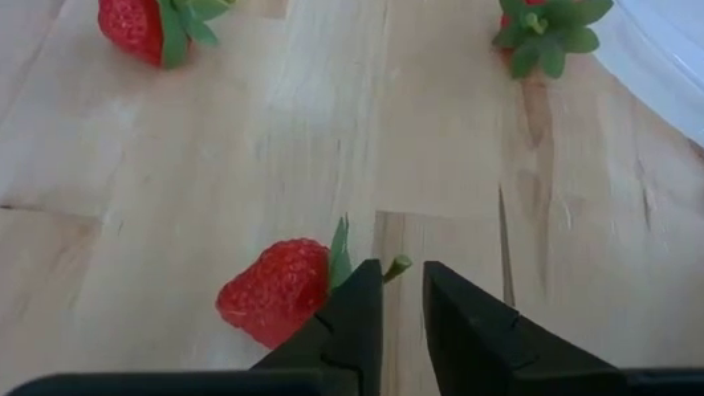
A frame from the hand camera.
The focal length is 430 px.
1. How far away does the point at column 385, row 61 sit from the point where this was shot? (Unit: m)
0.172
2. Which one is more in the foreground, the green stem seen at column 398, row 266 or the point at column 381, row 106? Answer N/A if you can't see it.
green stem seen at column 398, row 266
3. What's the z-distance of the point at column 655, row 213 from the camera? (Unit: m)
0.150
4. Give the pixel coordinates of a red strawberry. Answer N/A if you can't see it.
column 268, row 293
